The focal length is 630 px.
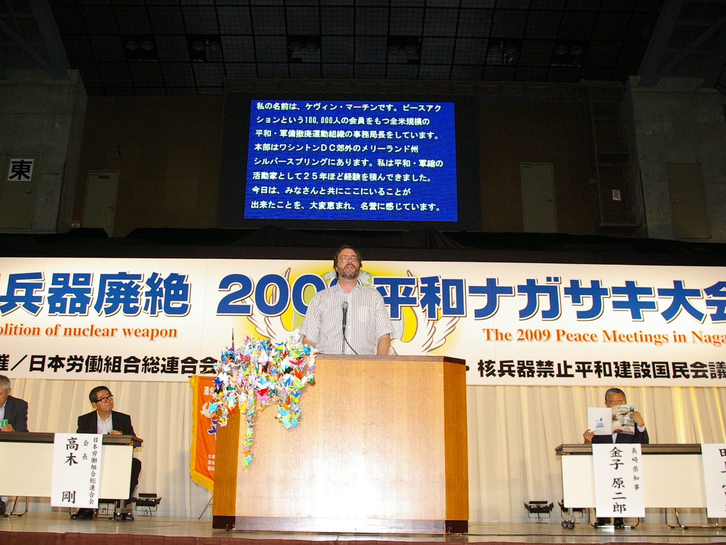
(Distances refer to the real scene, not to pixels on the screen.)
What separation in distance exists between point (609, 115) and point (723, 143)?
4.68 feet

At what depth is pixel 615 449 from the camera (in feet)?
14.7

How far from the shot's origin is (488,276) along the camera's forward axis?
253 inches

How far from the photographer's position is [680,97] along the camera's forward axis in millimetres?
8382

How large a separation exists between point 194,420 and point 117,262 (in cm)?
183

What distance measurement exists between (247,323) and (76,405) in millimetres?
1899

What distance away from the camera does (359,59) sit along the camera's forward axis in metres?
8.27

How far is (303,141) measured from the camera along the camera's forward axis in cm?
718

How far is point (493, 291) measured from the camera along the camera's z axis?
638 cm

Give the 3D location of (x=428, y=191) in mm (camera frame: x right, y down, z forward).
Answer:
(732, -905, 7038)

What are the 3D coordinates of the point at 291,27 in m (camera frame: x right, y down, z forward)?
(-0.90, -3.07, 7.84)

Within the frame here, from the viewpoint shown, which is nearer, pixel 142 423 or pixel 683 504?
pixel 683 504

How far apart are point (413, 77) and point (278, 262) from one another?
3.65 metres

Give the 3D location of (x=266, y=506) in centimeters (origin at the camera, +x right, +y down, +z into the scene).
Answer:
(-46, 111, 293)

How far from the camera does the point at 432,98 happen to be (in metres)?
7.43

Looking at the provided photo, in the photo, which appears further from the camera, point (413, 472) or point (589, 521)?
point (589, 521)

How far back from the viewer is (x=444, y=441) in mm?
3043

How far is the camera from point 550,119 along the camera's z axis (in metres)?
8.64

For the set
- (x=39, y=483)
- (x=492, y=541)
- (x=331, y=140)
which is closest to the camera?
(x=492, y=541)

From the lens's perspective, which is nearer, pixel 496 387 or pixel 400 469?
pixel 400 469

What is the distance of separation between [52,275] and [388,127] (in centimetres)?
400

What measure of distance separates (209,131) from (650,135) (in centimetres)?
579

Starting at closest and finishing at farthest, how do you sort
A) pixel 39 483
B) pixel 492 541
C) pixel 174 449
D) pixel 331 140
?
pixel 492 541, pixel 39 483, pixel 174 449, pixel 331 140
